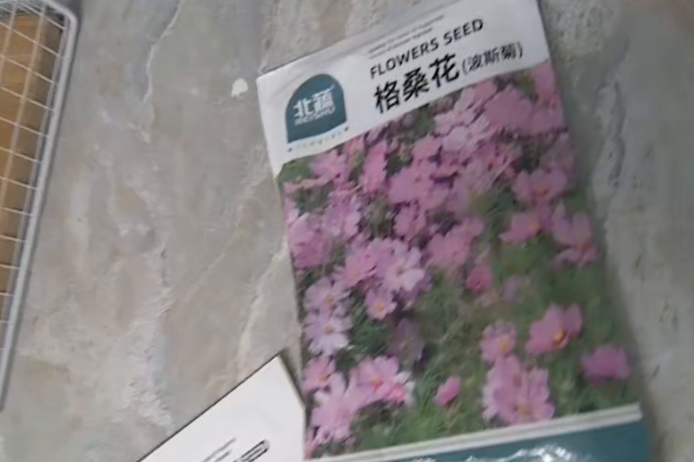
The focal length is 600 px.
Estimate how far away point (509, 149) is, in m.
0.195
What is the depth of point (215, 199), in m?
0.254
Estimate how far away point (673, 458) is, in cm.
17.2
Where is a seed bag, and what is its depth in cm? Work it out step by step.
Pixel: (465, 347)
Edge pixels: (292, 262), (595, 225)
Size in the image = √((595 - 292)² + (262 - 225)²) = 305 px
Actual size ≈ 10.4 cm
Distance = focal length · actual size / size in the image = 600 · 10.4 / 305 = 20.5 cm
